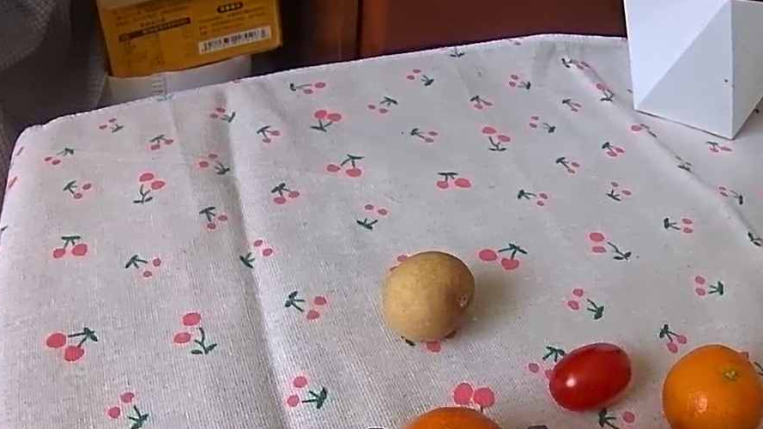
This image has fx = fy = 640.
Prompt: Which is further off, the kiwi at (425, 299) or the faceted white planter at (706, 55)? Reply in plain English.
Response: I'd go with the faceted white planter.

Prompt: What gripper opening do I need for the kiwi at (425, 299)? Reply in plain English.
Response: It measures about 2.5 centimeters.

